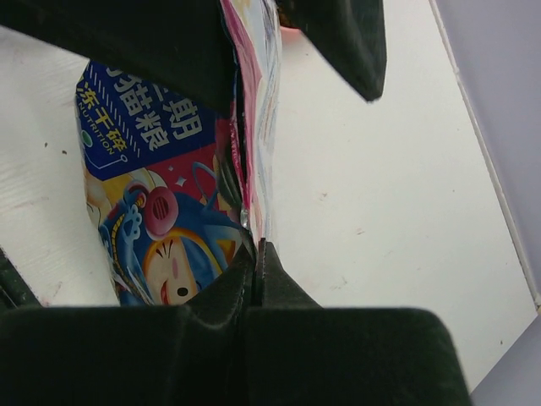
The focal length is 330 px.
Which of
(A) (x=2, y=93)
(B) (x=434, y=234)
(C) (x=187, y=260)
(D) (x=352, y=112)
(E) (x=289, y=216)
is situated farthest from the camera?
(B) (x=434, y=234)

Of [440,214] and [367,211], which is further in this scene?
[440,214]

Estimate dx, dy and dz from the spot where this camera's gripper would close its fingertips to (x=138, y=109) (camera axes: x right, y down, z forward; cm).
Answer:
(-6.7, -7.1, 3.0)

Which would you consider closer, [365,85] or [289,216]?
[365,85]

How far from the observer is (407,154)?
0.544 m

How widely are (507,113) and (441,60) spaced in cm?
15.0

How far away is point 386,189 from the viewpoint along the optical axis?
20.74 inches

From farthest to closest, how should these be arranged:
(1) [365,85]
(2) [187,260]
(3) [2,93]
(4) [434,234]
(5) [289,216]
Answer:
(4) [434,234] → (5) [289,216] → (3) [2,93] → (2) [187,260] → (1) [365,85]

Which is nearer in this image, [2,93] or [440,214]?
[2,93]

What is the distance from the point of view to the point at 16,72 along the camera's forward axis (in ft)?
1.086

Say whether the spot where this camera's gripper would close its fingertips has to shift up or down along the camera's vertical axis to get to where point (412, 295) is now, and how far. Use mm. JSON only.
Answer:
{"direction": "down", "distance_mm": 132}

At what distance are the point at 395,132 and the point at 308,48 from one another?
19.1 centimetres

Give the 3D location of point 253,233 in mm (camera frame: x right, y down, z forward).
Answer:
(-8, 11, 130)

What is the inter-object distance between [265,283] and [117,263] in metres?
0.182

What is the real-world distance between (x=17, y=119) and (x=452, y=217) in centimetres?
64.4

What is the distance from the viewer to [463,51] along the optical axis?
584 mm

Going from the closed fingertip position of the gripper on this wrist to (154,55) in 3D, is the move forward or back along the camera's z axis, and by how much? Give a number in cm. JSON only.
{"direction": "back", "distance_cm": 6.2}

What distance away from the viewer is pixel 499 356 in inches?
25.47

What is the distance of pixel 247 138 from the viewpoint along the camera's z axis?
121mm

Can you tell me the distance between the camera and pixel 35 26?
0.077 m

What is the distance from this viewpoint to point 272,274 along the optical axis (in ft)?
0.338

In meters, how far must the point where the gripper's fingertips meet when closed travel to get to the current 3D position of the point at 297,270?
0.325

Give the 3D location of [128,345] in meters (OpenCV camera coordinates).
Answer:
(-0.014, 0.014, 0.032)

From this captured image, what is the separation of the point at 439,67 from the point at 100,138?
581mm

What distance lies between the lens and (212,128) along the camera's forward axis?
6.44 inches

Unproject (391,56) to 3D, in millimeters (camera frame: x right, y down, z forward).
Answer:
(192, -239, 531)

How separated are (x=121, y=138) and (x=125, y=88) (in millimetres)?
34
